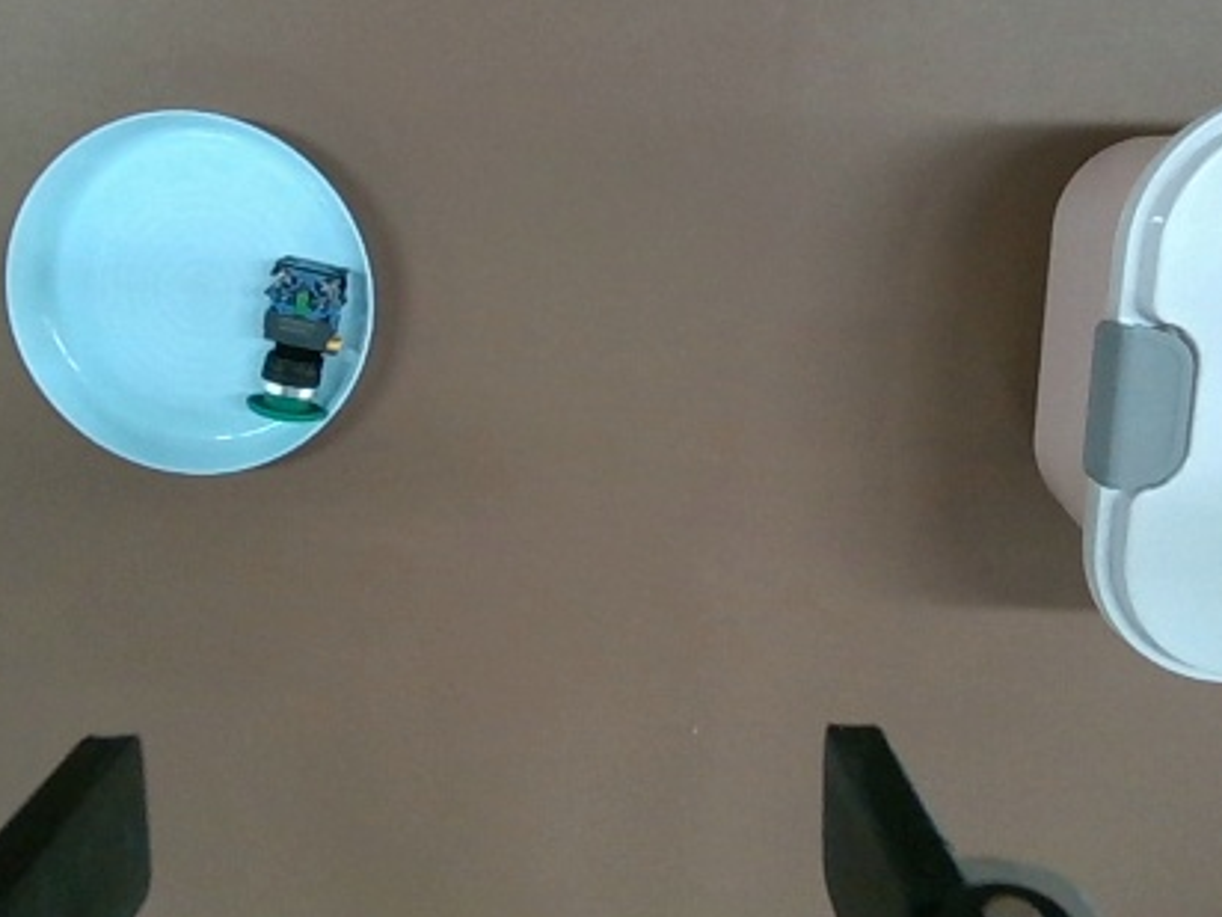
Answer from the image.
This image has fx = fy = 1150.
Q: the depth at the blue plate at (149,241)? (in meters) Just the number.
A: 0.582
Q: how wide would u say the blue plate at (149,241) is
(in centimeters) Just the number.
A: 18.4
